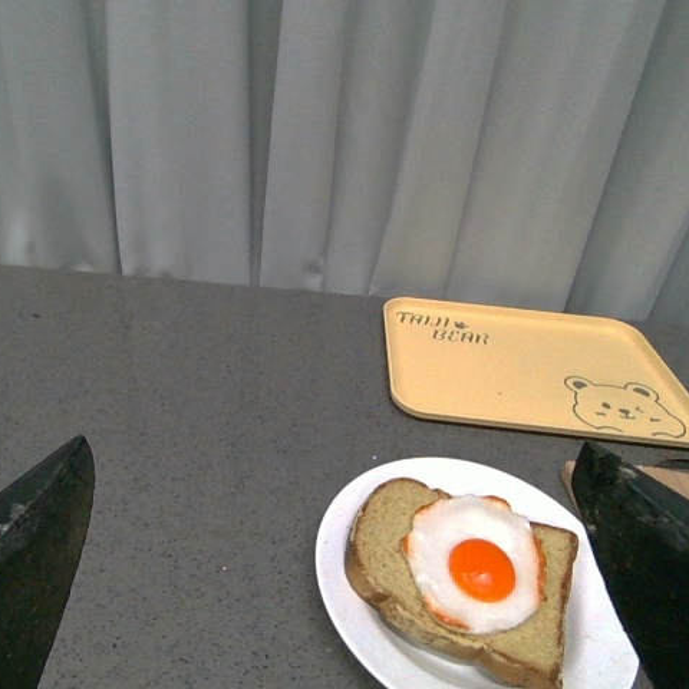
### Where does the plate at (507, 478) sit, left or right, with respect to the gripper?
Right.

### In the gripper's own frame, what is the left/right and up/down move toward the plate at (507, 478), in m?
0.178 m to the right, 0.254 m down.

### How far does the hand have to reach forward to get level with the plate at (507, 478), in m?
0.272 m.

